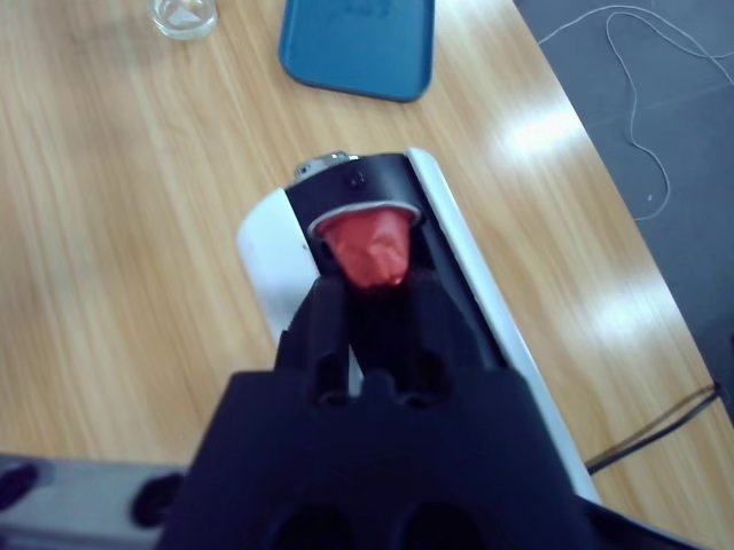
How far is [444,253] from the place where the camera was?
128 millimetres

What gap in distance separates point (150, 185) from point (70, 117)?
0.108 meters

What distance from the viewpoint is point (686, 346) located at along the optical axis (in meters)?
0.388

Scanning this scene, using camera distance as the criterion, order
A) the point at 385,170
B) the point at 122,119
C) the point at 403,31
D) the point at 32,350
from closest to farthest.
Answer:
the point at 385,170, the point at 32,350, the point at 122,119, the point at 403,31

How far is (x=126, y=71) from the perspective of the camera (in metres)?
0.343

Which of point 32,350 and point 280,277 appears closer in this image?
point 280,277

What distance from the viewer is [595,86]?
4.679 ft

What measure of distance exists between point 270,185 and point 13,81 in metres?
0.282

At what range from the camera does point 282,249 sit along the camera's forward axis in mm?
121

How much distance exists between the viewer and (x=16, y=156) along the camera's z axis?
310 millimetres

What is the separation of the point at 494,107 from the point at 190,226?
1.196 ft

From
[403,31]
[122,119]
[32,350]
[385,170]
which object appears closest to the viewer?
[385,170]

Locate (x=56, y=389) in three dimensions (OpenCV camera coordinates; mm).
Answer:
(-271, 83, 282)

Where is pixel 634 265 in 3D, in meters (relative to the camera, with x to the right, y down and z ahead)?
(0.303, -0.030, 0.397)

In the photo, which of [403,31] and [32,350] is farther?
[403,31]

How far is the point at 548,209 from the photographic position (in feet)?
1.287

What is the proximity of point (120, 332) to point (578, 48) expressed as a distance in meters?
1.928

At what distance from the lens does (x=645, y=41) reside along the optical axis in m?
1.529

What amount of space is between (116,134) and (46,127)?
6.7cm

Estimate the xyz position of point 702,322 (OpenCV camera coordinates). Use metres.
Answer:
(1.266, 0.123, 1.296)

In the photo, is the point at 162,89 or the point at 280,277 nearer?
the point at 280,277

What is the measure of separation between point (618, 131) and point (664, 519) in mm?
1558

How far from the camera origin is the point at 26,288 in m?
0.292
